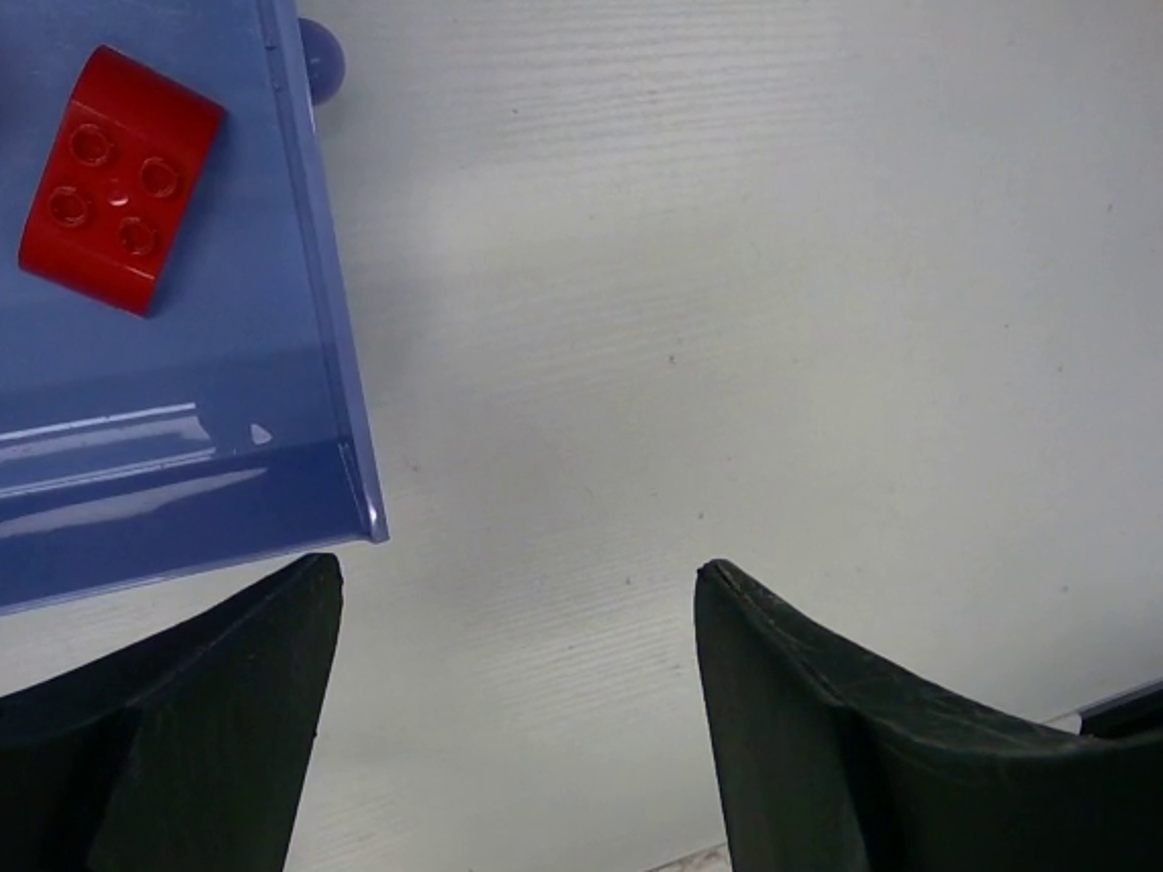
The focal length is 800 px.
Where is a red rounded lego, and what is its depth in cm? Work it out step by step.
Position in the image: (135, 137)
Endpoints: (77, 289), (159, 76)
Size in pixels = √((159 - 77)² + (289 - 76)²) = 228 px
True size ≈ 5.8 cm
Depth = focal length · true size / size in pixels = 800 · 5.8 / 228 = 20.4 cm
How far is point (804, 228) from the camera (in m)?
0.286
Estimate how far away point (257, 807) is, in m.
0.107
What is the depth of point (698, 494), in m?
0.316
